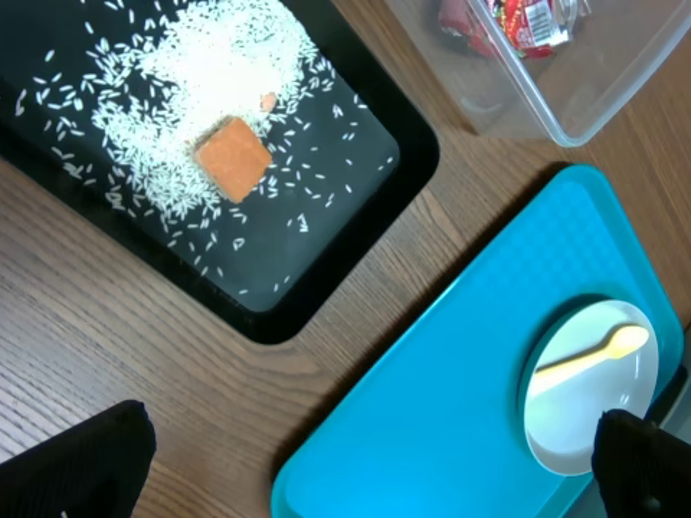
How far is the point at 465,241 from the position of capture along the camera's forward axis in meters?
0.392

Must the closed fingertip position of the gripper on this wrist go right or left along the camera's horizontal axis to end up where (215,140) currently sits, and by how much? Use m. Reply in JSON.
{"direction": "left", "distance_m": 0.082}

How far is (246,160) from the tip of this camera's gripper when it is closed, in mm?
229

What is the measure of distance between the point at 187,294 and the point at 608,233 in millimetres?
388

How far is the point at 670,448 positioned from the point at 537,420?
16.81 inches

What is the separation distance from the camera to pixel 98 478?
8.0 centimetres

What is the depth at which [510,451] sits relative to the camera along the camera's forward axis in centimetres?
45.1

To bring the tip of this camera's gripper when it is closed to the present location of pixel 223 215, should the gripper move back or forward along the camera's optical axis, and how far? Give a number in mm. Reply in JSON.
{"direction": "forward", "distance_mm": 221}

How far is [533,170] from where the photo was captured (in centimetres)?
40.4

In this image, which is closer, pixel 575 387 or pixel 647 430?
pixel 647 430

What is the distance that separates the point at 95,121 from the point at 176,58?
2.39 inches

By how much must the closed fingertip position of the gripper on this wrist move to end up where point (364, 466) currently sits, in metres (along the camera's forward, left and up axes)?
(0.299, -0.012, -0.142)

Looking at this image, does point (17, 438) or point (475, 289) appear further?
point (475, 289)

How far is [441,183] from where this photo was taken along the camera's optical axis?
1.224 ft

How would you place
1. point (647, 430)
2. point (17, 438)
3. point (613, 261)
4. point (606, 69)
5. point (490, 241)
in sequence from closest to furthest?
point (647, 430) < point (17, 438) < point (606, 69) < point (490, 241) < point (613, 261)

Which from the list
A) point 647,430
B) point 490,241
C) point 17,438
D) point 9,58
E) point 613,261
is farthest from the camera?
point 613,261

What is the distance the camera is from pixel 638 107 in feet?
1.429

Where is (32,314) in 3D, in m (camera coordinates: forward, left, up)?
(0.290, 0.187, -0.033)

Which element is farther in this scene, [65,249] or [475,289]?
[475,289]

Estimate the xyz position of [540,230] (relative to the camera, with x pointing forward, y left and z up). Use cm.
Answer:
(41.3, -17.7, 2.6)

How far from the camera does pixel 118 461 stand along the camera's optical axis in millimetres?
86

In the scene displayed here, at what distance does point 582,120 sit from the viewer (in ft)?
0.975

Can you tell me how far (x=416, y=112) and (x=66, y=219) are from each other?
22.9cm

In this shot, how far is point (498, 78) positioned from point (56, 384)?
344 millimetres

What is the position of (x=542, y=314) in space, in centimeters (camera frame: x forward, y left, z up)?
(43.3, -18.7, -5.3)

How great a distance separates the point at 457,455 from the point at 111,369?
0.302m

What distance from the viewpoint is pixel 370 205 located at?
35.1 centimetres
